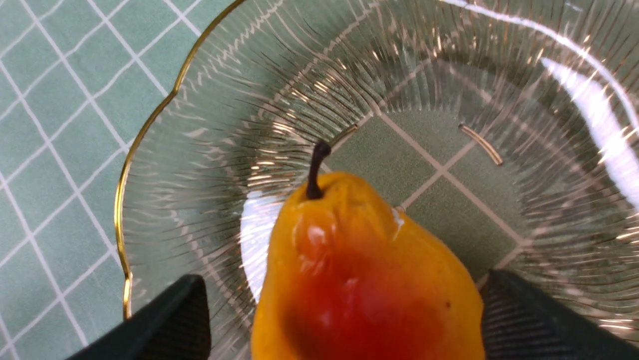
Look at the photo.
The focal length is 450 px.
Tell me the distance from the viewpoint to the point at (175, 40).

About 253 mm

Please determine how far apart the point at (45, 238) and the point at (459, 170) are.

About 210 mm

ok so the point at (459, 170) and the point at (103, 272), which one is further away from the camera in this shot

The point at (103, 272)

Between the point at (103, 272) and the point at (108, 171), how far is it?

About 53 mm

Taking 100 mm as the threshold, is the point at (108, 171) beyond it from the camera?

Yes

